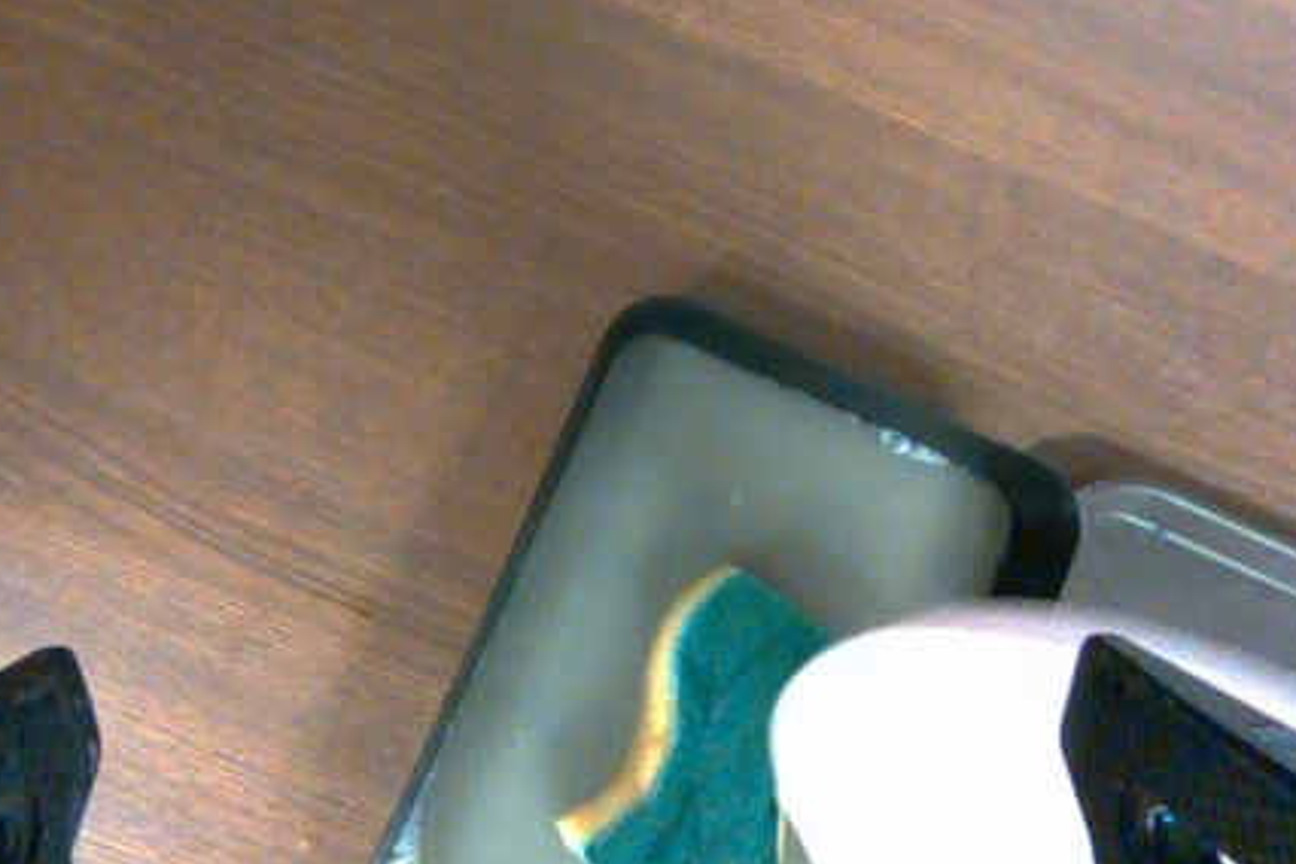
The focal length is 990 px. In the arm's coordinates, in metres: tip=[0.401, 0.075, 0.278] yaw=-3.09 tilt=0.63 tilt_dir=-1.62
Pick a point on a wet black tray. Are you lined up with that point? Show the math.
Wet black tray: pixel (558, 530)
Where the gripper would land if lowered straight down: (526, 563)
Gap right in the image ~ 0.012 m
Gap up in the image ~ 0.012 m
Image right, in the arm's axes = (cos(yaw), sin(yaw)) = (cos(-3.09), sin(-3.09)) = (-0.999, -0.052)
Image up, in the arm's axes = (-sin(yaw), cos(yaw)) = (0.052, -0.999)
Move = gap right * image right + gap up * image up = 0.012 * (-0.999, -0.052) + 0.012 * (0.052, -0.999) = (-0.011, -0.013) m
Goal = tip + move = (0.401, 0.075) + (-0.011, -0.013) = (0.390, 0.062) m
Length of the move = sqrt((-0.011)**2 + (-0.013)**2) = 0.017 m
Lined up (within 0.02 m)? 0.017 < 0.02, so yes
